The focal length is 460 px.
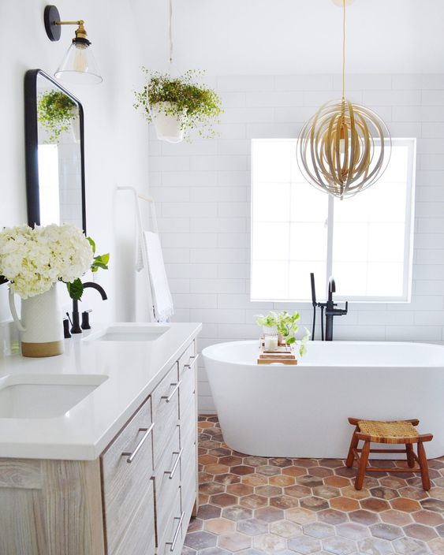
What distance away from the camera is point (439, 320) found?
146 inches

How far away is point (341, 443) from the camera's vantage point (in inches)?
117

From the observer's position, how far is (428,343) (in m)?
3.70

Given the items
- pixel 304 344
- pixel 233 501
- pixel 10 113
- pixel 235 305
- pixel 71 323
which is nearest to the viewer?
pixel 10 113

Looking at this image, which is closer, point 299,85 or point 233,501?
point 233,501

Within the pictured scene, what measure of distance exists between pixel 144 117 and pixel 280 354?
198cm

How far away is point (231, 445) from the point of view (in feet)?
10.3

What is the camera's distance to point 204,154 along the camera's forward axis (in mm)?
3719

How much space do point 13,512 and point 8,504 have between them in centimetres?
2

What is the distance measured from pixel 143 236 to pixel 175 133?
2.17ft

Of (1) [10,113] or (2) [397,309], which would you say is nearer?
(1) [10,113]

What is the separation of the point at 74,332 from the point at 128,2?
2333 millimetres

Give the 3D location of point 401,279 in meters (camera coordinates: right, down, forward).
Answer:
(1.48, 0.02, 3.83)

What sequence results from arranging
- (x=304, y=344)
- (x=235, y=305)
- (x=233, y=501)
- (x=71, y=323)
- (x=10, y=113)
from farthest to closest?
(x=235, y=305)
(x=304, y=344)
(x=233, y=501)
(x=71, y=323)
(x=10, y=113)

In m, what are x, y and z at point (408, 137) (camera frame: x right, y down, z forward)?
(1.45, -1.09, 3.62)

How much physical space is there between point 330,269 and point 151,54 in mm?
2173

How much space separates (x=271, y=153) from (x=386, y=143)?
2.97ft

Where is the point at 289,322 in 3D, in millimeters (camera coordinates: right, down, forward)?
(478, 323, 3312)

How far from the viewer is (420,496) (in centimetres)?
255

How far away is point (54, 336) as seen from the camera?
1583 millimetres

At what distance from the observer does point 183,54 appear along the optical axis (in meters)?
3.52

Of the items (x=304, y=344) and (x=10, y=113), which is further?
(x=304, y=344)

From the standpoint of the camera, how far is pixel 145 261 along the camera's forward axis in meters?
2.92
